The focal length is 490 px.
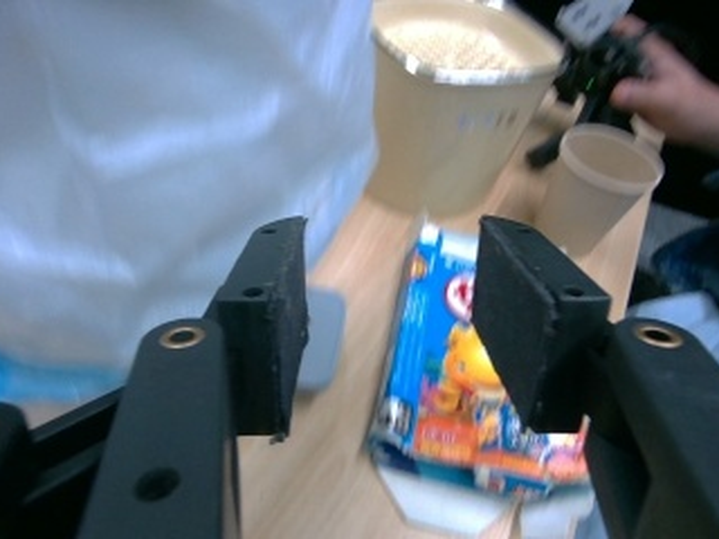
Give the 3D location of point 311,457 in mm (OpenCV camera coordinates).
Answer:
(-27, 103, 268)

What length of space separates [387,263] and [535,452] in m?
0.17

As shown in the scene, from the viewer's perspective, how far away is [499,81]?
0.32 m

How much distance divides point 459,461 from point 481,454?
0.01m

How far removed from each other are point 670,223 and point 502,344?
1.55 metres

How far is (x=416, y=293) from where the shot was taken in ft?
1.09

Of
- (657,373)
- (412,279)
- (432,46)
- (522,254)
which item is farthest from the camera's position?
(432,46)

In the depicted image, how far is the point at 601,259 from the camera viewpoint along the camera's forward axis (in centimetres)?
40.4

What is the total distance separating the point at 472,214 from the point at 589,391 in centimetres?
35.4

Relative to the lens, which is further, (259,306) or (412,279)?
(412,279)

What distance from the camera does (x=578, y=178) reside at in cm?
34.7

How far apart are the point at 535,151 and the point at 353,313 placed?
25.5 cm

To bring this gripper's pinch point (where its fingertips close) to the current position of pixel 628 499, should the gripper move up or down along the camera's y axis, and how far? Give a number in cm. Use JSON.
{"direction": "down", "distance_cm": 2.9}

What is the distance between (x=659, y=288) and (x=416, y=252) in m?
0.29

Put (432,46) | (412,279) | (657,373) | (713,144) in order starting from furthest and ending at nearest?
1. (713,144)
2. (432,46)
3. (412,279)
4. (657,373)

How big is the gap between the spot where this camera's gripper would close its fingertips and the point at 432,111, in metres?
0.25

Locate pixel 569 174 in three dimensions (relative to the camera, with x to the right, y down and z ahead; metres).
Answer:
(0.152, -0.069, 0.352)

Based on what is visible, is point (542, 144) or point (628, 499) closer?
point (628, 499)

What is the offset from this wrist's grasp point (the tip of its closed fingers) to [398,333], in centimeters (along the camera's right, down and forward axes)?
(1.5, 3.9, 19.9)

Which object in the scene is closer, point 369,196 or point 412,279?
point 412,279

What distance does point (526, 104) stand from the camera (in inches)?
13.67

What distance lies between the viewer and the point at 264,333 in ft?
0.26

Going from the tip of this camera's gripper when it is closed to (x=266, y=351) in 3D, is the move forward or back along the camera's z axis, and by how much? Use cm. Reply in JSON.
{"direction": "back", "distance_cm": 3.1}

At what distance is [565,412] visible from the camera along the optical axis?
0.276 ft

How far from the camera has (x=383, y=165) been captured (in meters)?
0.39

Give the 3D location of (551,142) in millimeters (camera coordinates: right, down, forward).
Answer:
(180, -119, 455)

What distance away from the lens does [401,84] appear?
329mm
